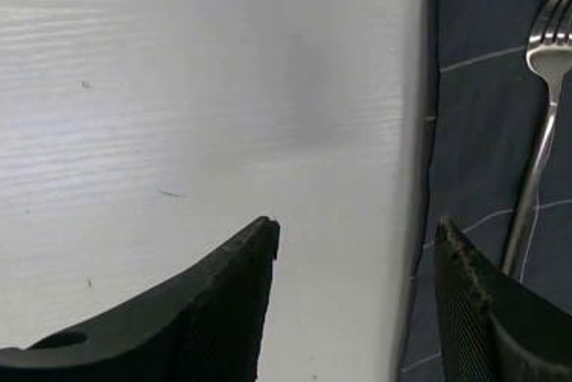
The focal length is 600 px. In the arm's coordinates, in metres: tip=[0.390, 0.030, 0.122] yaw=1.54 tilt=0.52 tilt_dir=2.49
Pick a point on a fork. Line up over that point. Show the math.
Fork: at (554, 34)
Where the gripper would land: (276, 86)
Error right in the image ≈ 0.123 m
Error up in the image ≈ 0.014 m
Image right, in the arm's axes = (cos(yaw), sin(yaw)) = (cos(1.54), sin(1.54)) = (0.031, 1.000)
Image up, in the arm's axes = (-sin(yaw), cos(yaw)) = (-1.000, 0.031)
Move = error right × image right + error up × image up = 0.123 × (0.031, 1.000) + 0.014 × (-1.000, 0.031) = (-0.010, 0.123) m
Goal = tip + move = (0.390, 0.030) + (-0.010, 0.123) = (0.380, 0.153) m
Length of the move = √((-0.010)² + 0.123²) = 0.123 m
Lined up before moving (within 0.02 m)? 0.123 ≥ 0.02, so no
